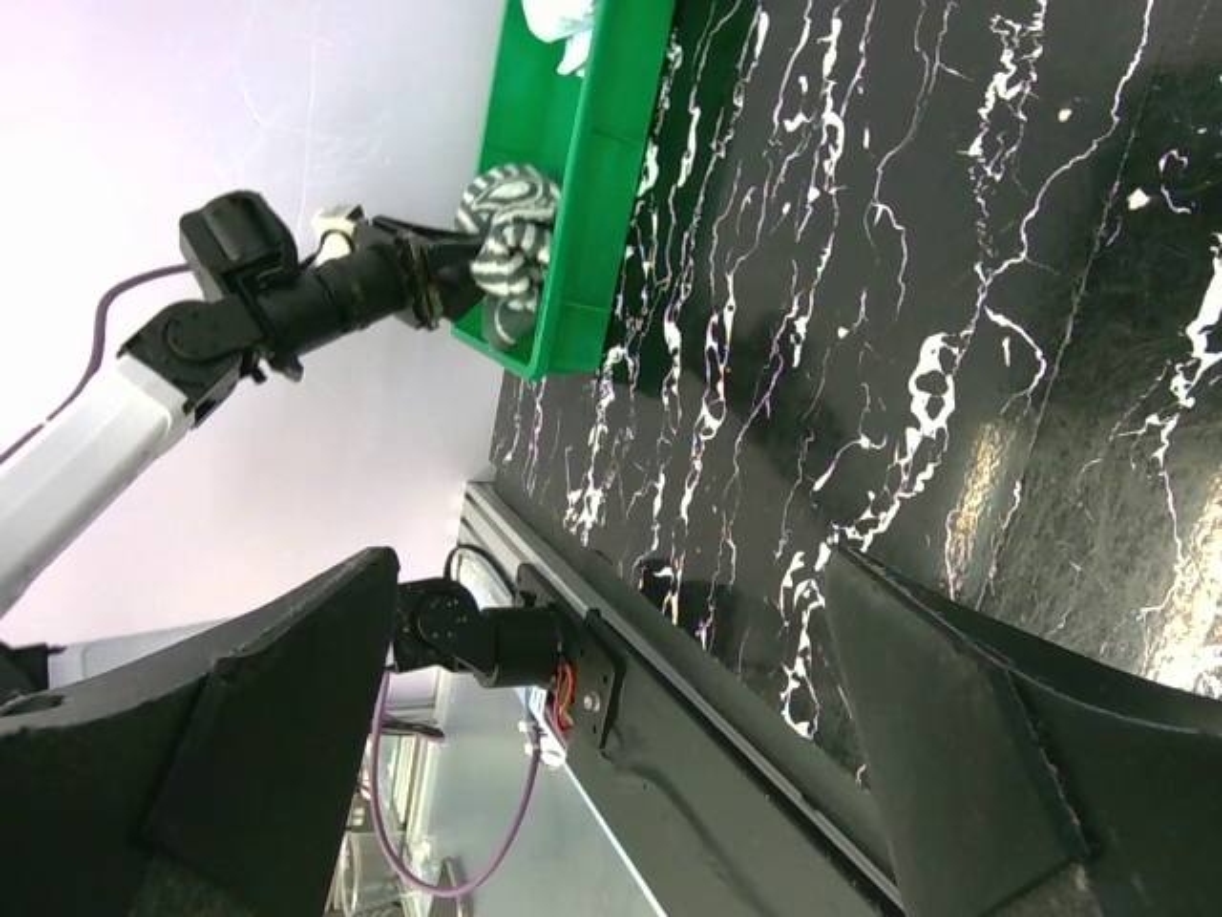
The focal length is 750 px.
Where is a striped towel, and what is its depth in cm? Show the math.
Location: (510, 201)
Edges: (486, 339), (514, 165)
Size in pixels = √((514 − 486)² + (339 − 165)²) = 176 px
True size ≈ 15.5 cm
Distance from the camera = focal length × true size ÷ size in pixels = 750 × 15.5 ÷ 176 = 66.1 cm
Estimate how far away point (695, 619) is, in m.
0.458
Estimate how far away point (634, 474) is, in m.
0.536
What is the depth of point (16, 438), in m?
0.657
